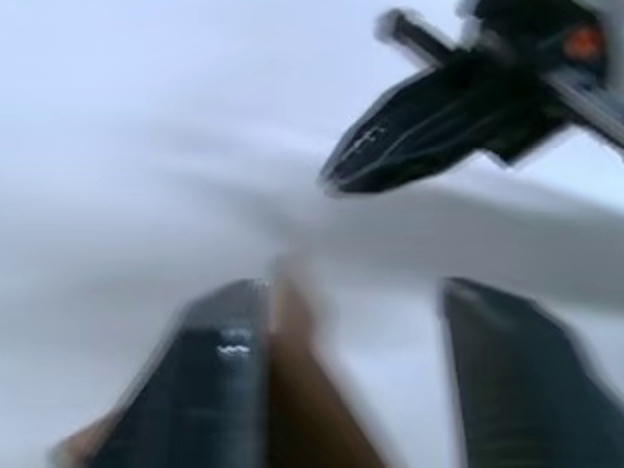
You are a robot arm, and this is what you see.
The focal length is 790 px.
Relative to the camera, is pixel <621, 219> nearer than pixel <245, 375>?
No
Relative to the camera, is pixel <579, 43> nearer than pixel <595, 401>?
No
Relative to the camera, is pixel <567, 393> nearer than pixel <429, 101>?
Yes
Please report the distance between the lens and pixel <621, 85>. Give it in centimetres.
Approximately 27.9 cm
